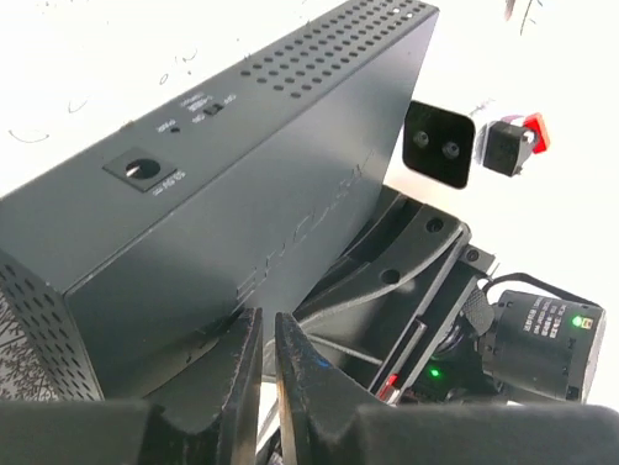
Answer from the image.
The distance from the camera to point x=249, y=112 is four inches.
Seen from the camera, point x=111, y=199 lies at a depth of three inches.
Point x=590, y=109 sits twenty-four inches from the camera.
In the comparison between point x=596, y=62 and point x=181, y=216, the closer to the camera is point x=181, y=216.
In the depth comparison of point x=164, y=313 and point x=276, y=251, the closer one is point x=164, y=313.
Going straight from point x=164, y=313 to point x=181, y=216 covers one inch.
